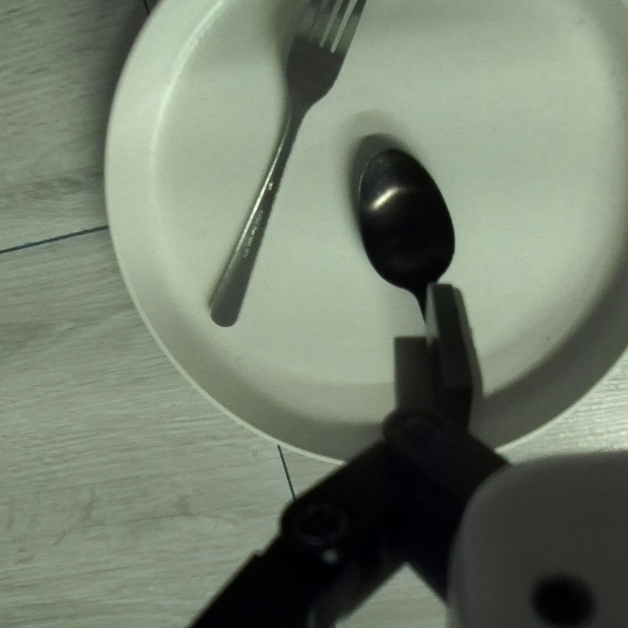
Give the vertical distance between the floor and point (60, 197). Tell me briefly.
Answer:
Point (60, 197) is 0.0 centimeters above the floor.
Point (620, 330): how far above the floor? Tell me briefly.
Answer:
Measured up from the floor, point (620, 330) is at 1.7 centimeters.
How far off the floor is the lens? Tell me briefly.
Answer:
The lens's height over the floor is 29.9 centimeters.
